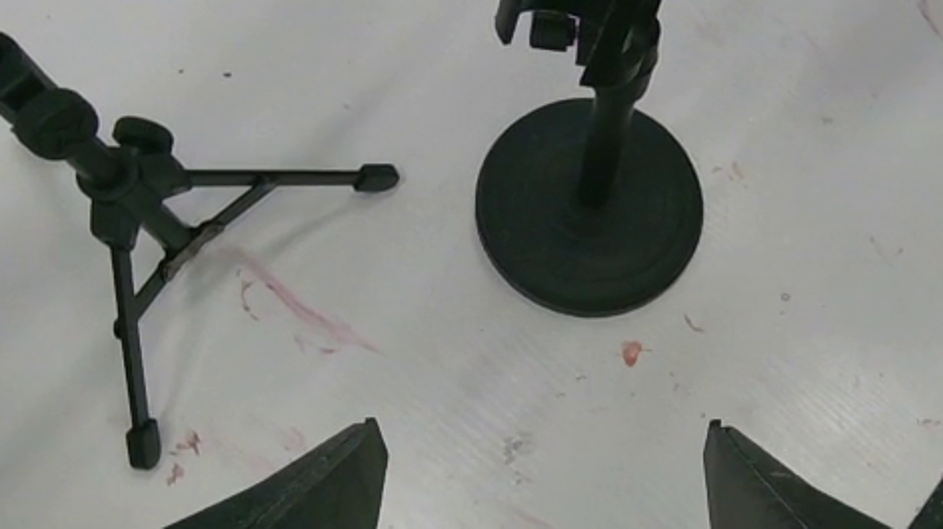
**Question:** Quick one: lateral offset from the jaws to the tripod stand at (128, 178)?
**Answer:** 16.4 centimeters to the left.

**Question:** Along the gripper's pointing direction, how far is the fingertip plane from the tripod stand at (128, 178)?
**Answer:** 15.8 centimeters.

